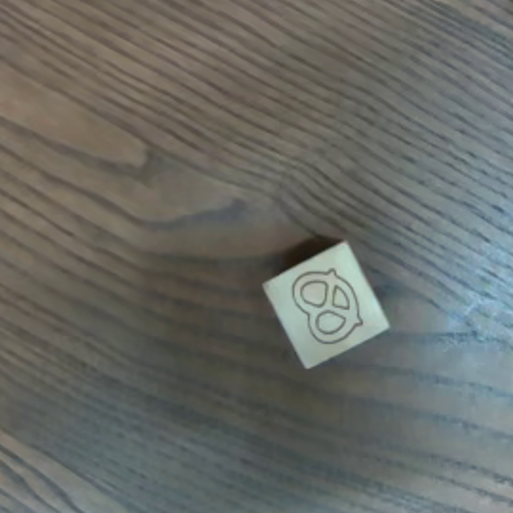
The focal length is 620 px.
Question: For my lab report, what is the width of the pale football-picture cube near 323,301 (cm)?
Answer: 2.9

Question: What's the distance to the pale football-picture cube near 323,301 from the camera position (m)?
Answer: 0.190

